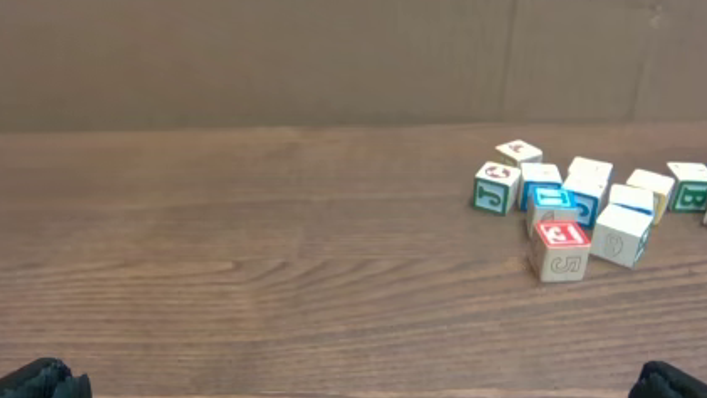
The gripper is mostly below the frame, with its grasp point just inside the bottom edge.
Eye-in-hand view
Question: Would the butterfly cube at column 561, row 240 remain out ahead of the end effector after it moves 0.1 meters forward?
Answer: Yes.

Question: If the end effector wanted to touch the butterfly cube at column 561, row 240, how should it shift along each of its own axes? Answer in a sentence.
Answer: It's 0.145 meters right, 0.110 meters down and 0.237 meters forward in the gripper's frame.

